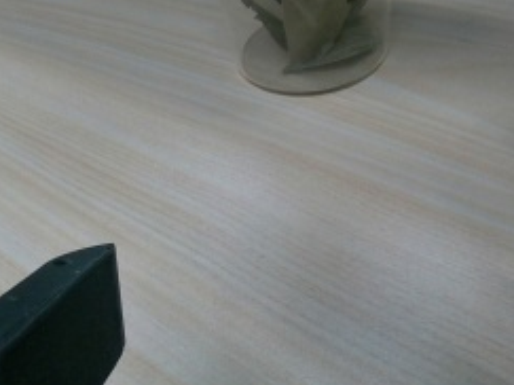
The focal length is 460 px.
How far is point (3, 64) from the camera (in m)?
0.218
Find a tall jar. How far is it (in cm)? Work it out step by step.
Location: (311, 22)
Endpoints: (233, 35), (388, 35)
Apparent span = 388 - 233 = 155 px
Real span ≈ 5.9 cm
Depth = focal length * real span / apparent span = 460 * 5.9 / 155 = 17.5 cm
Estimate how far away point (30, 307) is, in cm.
6.1
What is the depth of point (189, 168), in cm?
16.1
